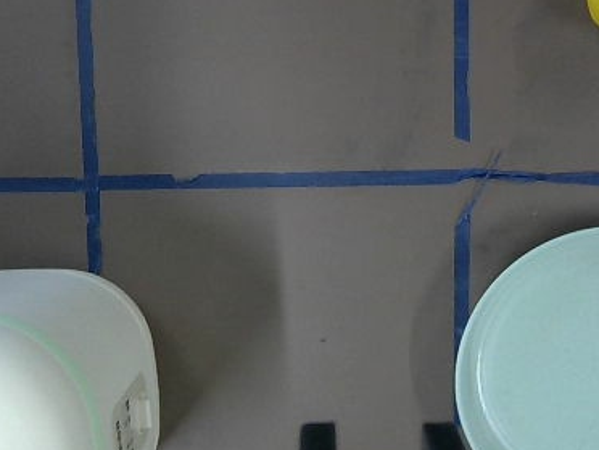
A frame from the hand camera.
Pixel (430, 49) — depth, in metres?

Roughly 0.47 metres from the viewpoint.

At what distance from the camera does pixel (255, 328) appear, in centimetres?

50 centimetres or so.

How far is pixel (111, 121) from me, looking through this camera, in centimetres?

49 centimetres, roughly.

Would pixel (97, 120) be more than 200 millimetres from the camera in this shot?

yes

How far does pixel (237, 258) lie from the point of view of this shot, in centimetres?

Depth: 50 centimetres.

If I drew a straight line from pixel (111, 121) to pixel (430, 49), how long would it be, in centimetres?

~21 centimetres

